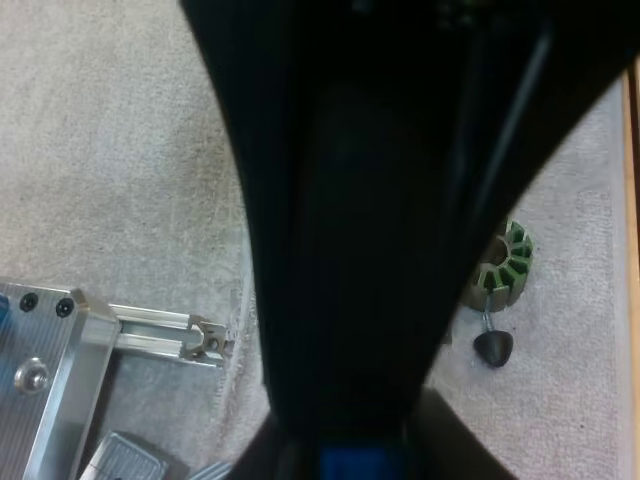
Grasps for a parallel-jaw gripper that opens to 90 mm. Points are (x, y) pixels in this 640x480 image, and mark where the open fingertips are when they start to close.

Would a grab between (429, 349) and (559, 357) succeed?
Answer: Yes

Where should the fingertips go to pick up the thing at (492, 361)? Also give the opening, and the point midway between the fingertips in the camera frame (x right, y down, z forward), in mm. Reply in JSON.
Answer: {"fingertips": [[460, 346], [525, 352]], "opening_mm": 33, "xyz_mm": [83, 51, 317]}

